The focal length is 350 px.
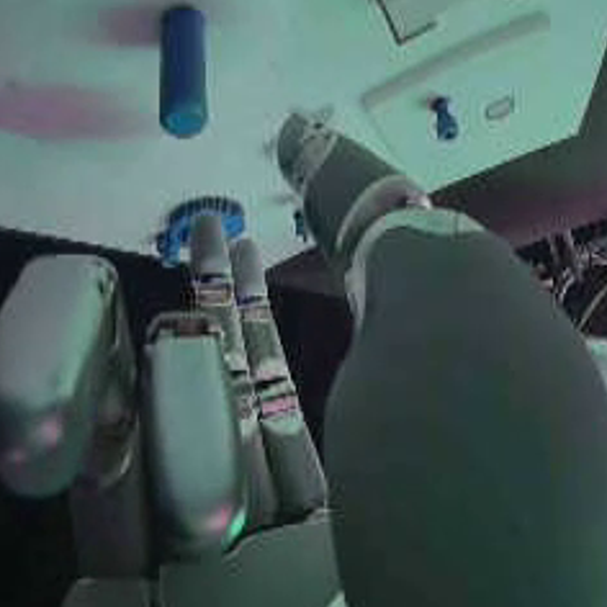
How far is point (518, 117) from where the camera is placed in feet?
0.69

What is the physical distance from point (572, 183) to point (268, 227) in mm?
382

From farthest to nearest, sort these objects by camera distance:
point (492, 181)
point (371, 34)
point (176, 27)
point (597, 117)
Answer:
1. point (492, 181)
2. point (597, 117)
3. point (371, 34)
4. point (176, 27)

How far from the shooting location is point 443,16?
0.12 metres

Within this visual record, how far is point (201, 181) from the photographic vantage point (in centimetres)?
22.5

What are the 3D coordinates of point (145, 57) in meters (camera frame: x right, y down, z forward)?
(-0.068, -0.083, 0.127)

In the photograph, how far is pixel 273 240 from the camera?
34.6cm

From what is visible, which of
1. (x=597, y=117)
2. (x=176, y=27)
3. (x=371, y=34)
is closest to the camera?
(x=176, y=27)

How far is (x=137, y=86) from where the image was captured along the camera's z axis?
0.14m

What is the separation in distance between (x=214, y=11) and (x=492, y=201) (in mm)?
359

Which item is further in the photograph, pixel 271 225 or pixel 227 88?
pixel 271 225

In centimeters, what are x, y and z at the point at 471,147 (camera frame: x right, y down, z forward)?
(13.0, -9.9, 24.4)

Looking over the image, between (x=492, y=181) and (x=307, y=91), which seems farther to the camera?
(x=492, y=181)

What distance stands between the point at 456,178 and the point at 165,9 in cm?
26.4

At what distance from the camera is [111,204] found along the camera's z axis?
0.715 feet

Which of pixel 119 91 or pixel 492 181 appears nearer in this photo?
pixel 119 91

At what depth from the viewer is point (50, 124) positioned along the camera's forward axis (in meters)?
0.14

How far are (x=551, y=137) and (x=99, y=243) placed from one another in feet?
1.28

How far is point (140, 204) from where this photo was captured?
23.0 cm

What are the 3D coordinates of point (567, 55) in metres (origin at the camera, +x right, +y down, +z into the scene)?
(0.159, -0.126, 0.156)

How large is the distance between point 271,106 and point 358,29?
0.06m

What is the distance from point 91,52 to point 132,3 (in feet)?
0.09

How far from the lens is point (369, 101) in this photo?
18.5cm
